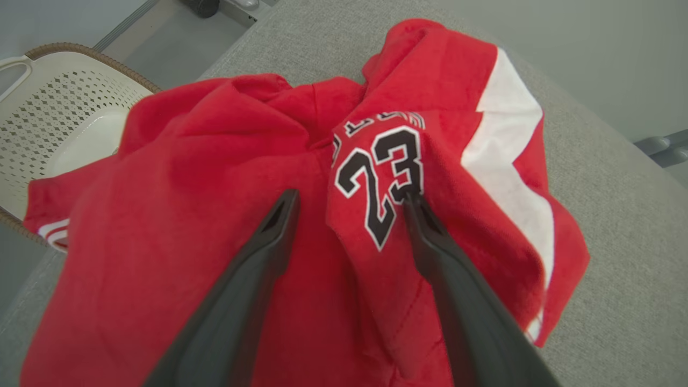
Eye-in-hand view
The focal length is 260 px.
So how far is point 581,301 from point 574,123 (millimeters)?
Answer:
130mm
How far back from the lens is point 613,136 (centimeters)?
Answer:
20cm
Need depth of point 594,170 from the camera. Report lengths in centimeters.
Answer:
19cm
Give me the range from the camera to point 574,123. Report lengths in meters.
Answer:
0.20m
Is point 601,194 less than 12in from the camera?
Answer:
yes
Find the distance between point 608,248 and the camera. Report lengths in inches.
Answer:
7in
